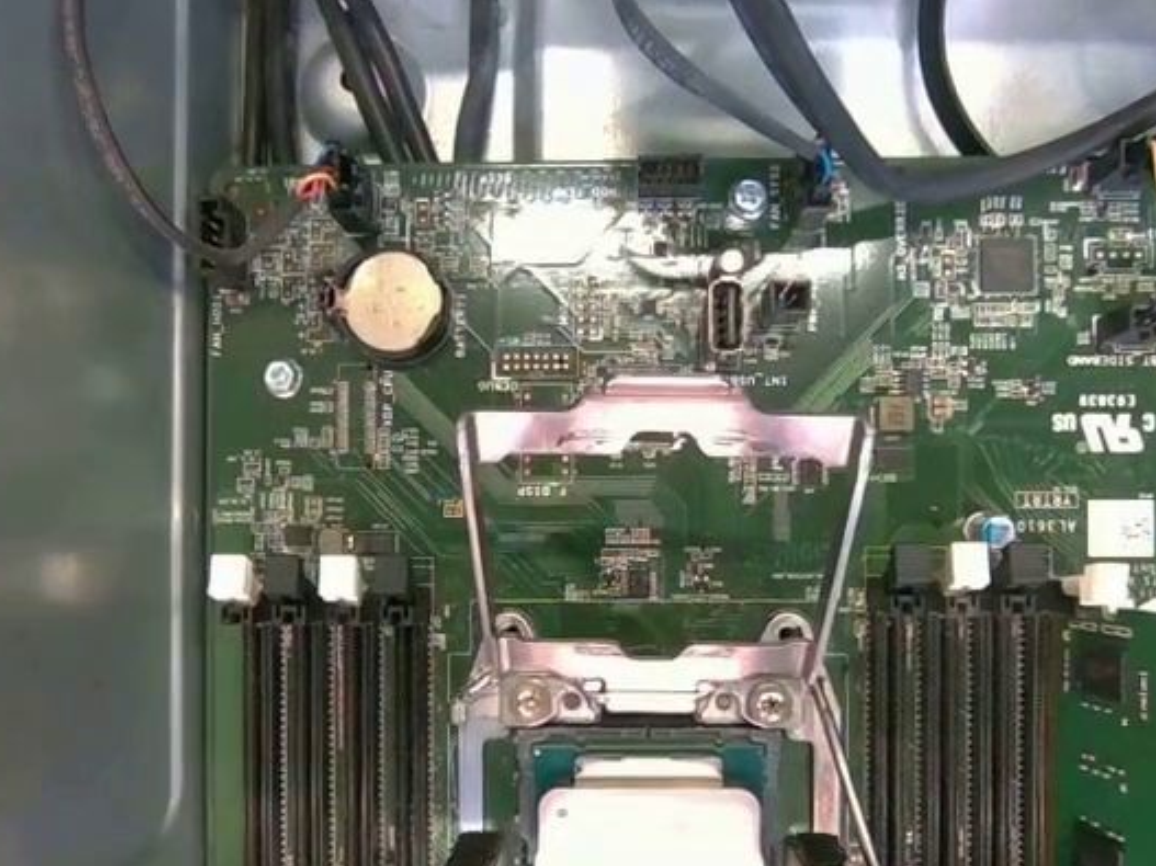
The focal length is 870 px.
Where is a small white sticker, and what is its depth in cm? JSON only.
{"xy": [1117, 522], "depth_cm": 17.2}
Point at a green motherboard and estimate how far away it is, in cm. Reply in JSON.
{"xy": [1069, 358], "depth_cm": 17.3}
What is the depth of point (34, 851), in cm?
13.0
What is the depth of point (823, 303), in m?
0.174
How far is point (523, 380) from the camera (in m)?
0.176
